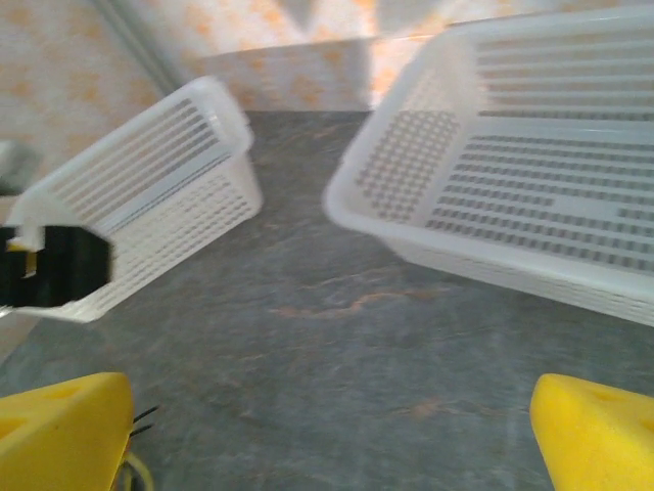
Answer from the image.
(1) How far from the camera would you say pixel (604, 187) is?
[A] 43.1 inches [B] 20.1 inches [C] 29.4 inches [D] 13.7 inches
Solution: [D] 13.7 inches
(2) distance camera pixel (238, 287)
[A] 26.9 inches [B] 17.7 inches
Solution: [B] 17.7 inches
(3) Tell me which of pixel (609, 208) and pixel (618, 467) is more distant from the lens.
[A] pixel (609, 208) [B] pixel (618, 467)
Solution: [A] pixel (609, 208)
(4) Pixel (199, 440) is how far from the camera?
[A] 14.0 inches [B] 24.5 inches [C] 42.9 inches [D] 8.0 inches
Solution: [A] 14.0 inches
